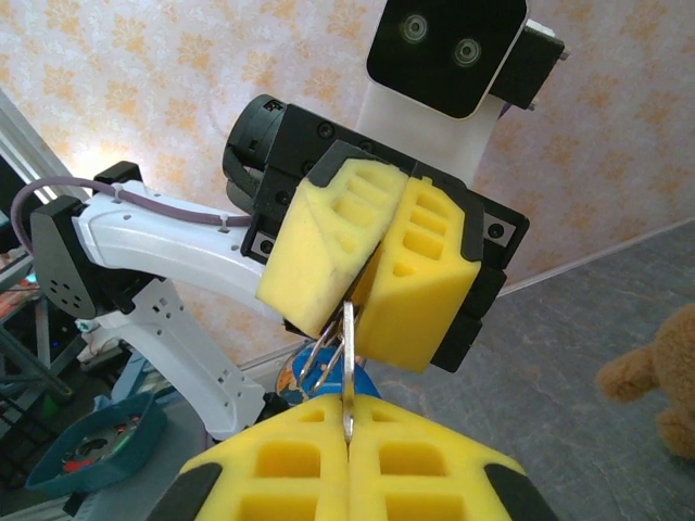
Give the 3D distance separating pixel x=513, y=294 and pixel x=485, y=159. 21.9 centimetres
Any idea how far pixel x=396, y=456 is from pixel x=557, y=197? 71.2 centimetres
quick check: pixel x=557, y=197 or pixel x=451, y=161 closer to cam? pixel x=451, y=161
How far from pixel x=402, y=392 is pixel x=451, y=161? 50.2 centimetres
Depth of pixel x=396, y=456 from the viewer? 7.3 centimetres
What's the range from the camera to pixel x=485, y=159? 66.6 centimetres
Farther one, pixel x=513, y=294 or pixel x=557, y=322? pixel x=513, y=294
